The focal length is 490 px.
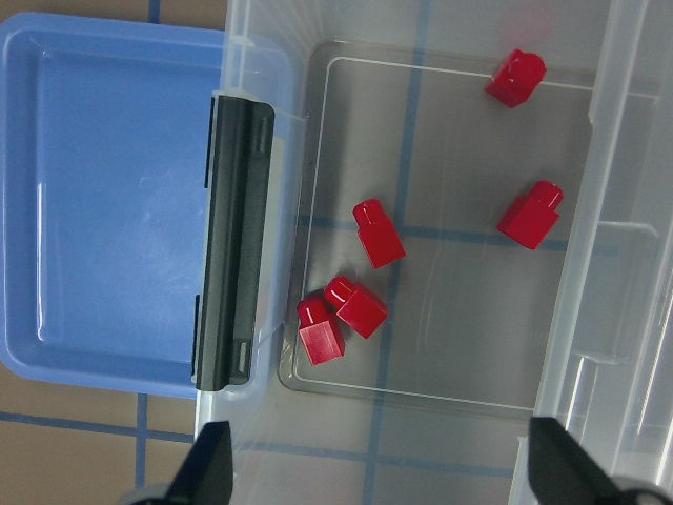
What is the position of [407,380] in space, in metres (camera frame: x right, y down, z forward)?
(0.067, 0.124, 0.480)

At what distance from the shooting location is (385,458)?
1.628 ft

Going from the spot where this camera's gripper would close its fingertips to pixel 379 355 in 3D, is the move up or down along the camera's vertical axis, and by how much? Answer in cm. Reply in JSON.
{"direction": "down", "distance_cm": 4.1}

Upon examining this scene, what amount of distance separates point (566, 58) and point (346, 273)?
0.269 m

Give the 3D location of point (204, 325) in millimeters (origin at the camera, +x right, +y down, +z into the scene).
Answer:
(-81, 43, 294)

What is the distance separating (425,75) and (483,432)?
347 mm

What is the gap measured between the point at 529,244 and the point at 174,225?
0.323 m

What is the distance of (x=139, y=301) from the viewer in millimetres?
478

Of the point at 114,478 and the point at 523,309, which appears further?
the point at 114,478

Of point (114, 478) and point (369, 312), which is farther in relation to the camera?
point (114, 478)

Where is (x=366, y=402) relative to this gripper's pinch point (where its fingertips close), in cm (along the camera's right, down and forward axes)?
(1.5, 9.0, 32.6)

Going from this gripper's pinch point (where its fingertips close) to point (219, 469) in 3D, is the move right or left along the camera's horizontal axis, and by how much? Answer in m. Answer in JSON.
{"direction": "left", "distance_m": 0.045}

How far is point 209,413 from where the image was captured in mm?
305

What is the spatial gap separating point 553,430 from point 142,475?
1.641ft

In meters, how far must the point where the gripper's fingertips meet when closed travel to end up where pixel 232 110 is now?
0.192

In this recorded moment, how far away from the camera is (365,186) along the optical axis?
0.451 m

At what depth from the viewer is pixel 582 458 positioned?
0.389ft

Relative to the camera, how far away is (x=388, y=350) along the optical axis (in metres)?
0.476

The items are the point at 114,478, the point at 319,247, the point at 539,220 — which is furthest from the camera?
the point at 114,478

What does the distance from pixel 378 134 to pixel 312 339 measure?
0.194 m

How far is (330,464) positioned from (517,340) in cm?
22.6

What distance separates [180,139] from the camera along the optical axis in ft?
1.476

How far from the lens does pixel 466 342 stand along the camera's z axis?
0.471 metres

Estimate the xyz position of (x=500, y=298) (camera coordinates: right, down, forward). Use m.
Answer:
(0.152, 0.041, 0.462)

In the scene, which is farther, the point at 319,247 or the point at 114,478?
the point at 114,478

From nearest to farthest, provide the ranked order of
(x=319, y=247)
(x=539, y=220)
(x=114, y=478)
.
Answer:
1. (x=539, y=220)
2. (x=319, y=247)
3. (x=114, y=478)

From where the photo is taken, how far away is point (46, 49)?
438 millimetres
